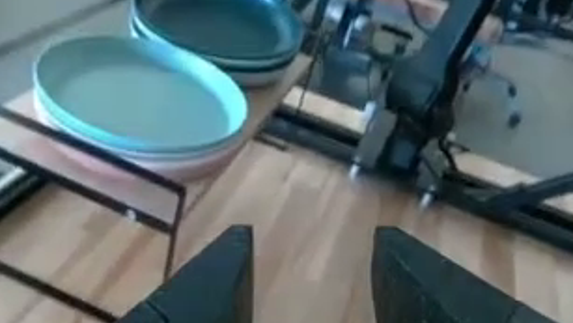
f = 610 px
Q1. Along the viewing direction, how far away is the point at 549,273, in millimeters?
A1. 785

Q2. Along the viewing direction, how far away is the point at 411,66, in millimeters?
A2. 787

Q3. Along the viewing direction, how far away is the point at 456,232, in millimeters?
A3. 809

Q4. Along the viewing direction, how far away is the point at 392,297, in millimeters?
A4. 94

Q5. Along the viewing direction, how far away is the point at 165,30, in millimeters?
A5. 644

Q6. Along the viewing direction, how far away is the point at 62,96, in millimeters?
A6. 503

